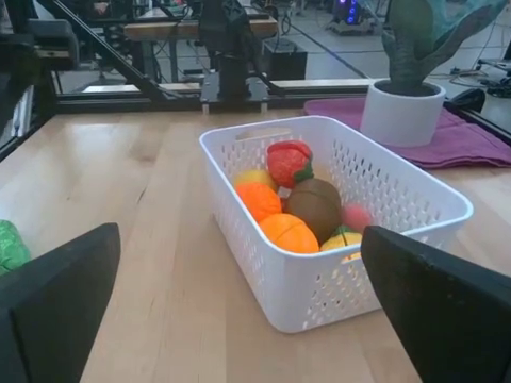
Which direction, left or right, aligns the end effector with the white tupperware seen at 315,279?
right
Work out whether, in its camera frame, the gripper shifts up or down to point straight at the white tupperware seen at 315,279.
down
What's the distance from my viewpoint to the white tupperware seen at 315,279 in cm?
around 21.2 centimetres
